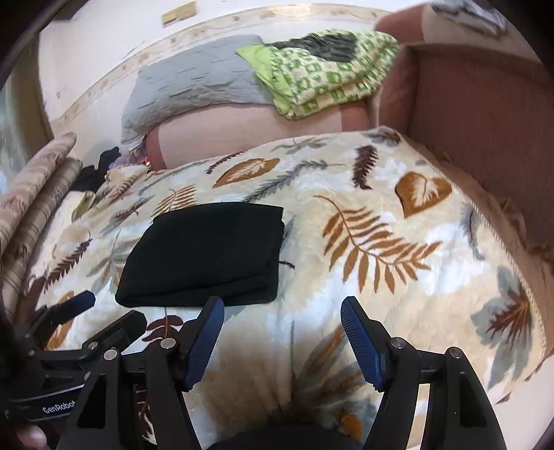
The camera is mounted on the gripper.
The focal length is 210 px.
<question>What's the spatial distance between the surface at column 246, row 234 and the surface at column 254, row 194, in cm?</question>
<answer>16.3 cm</answer>
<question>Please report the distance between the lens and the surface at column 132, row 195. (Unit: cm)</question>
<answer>51.1 cm</answer>
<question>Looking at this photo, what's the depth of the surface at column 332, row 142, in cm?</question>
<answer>50.7 cm</answer>
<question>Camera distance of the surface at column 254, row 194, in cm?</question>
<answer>37.6 cm</answer>
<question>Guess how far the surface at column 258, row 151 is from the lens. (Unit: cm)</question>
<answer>56.1 cm</answer>
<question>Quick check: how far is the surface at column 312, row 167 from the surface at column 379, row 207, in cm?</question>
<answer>16.5 cm</answer>
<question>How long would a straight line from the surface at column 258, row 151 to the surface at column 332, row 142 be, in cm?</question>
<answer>20.8 cm</answer>
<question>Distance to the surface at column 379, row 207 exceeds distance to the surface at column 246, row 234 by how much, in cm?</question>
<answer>5.4 cm</answer>
